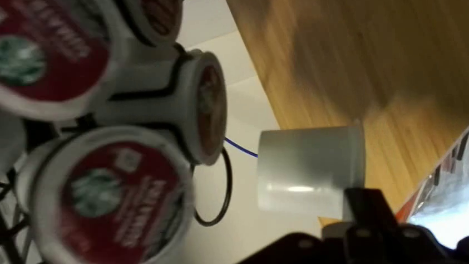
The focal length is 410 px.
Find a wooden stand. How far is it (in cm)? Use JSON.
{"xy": [317, 42], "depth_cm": 25.7}
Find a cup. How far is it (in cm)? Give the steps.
Location: (307, 170)
Edges: (257, 173), (364, 173)
Apparent size = 364 - 257 = 107 px
Real size ~ 4.8 cm
Depth = focal length * real size / apparent size = 410 * 4.8 / 107 = 18.4 cm
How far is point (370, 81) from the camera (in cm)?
23.4
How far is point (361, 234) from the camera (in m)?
0.126
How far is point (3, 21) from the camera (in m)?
0.117
